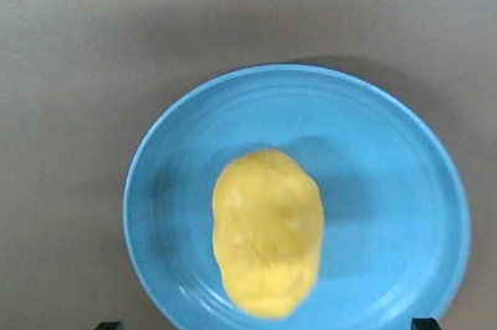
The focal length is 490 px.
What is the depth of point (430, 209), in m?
0.283
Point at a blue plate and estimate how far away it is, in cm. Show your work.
Position in the image: (396, 238)
Edges: (124, 221), (468, 221)
Span in pixels = 468 - 124 = 344 px
Real span ≈ 20.3 cm
Distance = focal length × real span / span in pixels = 490 × 20.3 / 344 = 28.9 cm
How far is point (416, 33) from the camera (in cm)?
26.4
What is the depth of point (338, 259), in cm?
30.6
